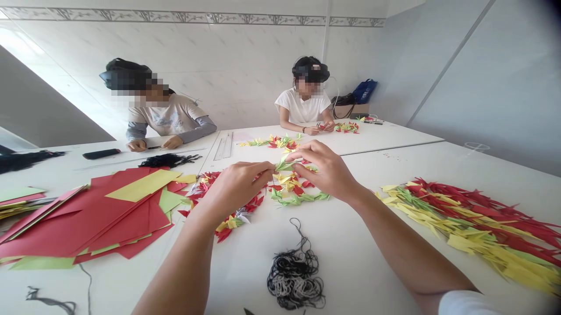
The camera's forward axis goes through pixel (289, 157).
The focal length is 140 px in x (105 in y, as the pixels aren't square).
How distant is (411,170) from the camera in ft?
1.86

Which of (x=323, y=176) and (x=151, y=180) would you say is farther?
(x=151, y=180)

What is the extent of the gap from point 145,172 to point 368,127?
1229 mm

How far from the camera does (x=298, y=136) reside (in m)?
0.83

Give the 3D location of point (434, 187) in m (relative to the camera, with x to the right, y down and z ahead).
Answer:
(0.462, 0.126, 0.441)

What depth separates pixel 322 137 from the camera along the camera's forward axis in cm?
83.7

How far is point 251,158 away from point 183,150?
429 millimetres

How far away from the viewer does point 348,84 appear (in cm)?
186.2

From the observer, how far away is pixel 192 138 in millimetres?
841

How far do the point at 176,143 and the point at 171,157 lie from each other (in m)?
0.18

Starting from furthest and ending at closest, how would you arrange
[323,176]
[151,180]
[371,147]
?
[371,147], [151,180], [323,176]

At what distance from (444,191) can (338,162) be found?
0.48m

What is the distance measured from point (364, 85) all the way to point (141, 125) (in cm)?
225.8

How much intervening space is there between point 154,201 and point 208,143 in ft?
1.60

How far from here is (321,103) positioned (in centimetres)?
103.6

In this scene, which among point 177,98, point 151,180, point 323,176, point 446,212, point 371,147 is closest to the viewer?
point 323,176

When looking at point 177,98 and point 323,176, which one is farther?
point 177,98

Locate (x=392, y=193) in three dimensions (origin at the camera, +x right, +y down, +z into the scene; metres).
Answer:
(0.320, 0.145, 0.429)

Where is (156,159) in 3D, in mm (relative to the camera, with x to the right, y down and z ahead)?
(-563, 11, 587)

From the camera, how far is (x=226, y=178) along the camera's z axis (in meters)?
0.20

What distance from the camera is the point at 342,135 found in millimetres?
860

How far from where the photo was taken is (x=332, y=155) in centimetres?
21.3
